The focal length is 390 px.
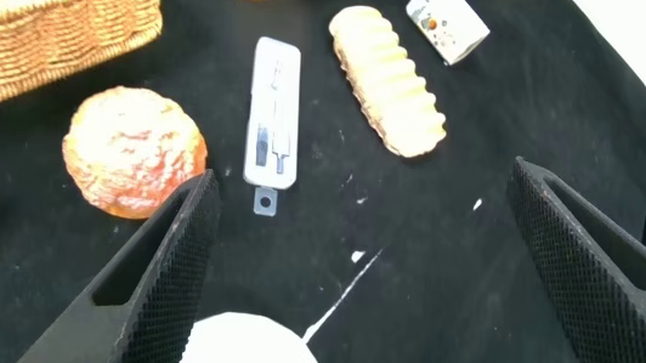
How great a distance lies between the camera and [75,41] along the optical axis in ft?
0.780

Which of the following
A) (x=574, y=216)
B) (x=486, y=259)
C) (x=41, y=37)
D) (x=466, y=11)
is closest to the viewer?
(x=574, y=216)

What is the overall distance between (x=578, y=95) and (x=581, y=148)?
95 millimetres

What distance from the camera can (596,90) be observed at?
1.807ft

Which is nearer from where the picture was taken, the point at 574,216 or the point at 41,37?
the point at 574,216

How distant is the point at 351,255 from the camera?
0.283 metres

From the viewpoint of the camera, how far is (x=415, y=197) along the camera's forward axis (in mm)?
331

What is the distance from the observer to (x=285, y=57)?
326mm

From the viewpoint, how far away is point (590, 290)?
82 millimetres

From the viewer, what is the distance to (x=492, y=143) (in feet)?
1.323

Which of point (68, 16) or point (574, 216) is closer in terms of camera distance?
point (574, 216)

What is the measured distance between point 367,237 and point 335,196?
0.039 metres

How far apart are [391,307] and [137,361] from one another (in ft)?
0.756

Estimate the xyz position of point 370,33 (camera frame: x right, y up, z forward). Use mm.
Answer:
(42, 129, 344)

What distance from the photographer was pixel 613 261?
0.084 metres

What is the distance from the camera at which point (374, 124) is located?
0.334 metres

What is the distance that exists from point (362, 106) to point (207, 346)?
0.756 ft

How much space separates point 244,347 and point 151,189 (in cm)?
9.5

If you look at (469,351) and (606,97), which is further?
(606,97)

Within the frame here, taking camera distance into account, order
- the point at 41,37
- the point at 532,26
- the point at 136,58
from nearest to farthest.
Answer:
the point at 41,37 → the point at 136,58 → the point at 532,26

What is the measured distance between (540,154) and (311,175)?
11.27 inches

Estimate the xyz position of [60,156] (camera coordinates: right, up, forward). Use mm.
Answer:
(-154, 15, 232)

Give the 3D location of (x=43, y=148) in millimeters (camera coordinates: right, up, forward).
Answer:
(-162, 19, 230)
